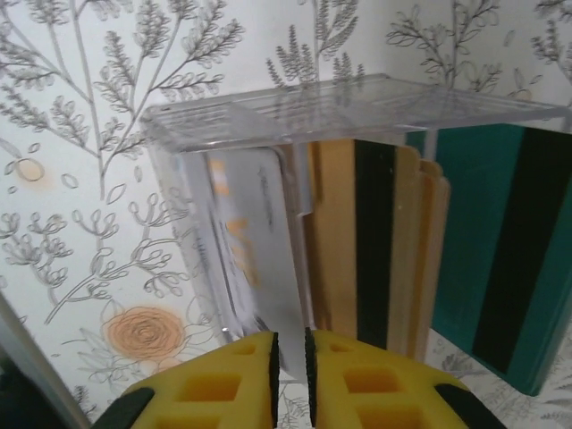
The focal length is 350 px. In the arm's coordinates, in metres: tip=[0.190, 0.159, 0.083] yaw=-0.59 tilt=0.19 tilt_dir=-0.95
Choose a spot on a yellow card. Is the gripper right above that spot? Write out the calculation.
Yellow card: at (335, 242)
Where the gripper would land: (277, 284)
Offset right in the picture: about 0.020 m
Offset up in the picture: about 0.011 m
Picture right, in the arm's axes = (cos(yaw), sin(yaw)) = (cos(-0.59), sin(-0.59)) = (0.831, -0.556)
Picture up, in the arm's axes = (-sin(yaw), cos(yaw)) = (0.556, 0.831)
Move = offset right * picture right + offset up * picture up = 0.020 * (0.831, -0.556) + 0.011 * (0.556, 0.831) = (0.023, -0.002) m
Target = tip + move = (0.190, 0.159) + (0.023, -0.002) = (0.213, 0.157) m
Length of the move = sqrt(0.023^2 + (-0.002)^2) = 0.023 m
Lined up (within 0.02 m)? 0.023 >= 0.02, so no
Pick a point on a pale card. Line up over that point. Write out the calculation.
Pale card: at (251, 242)
Where the gripper would land: (277, 284)
Offset right in the picture: about -0.008 m
Offset up in the picture: about 0.015 m
Picture right, in the arm's axes = (cos(yaw), sin(yaw)) = (cos(-0.59), sin(-0.59)) = (0.831, -0.556)
Picture up, in the arm's axes = (-sin(yaw), cos(yaw)) = (0.556, 0.831)
Move = offset right * picture right + offset up * picture up = -0.008 * (0.831, -0.556) + 0.015 * (0.556, 0.831) = (0.002, 0.017) m
Target = tip + move = (0.190, 0.159) + (0.002, 0.017) = (0.192, 0.176) m
Length of the move = sqrt(0.002^2 + 0.017^2) = 0.017 m
Lined up before the move (within 0.02 m)? 0.017 < 0.02, so yes
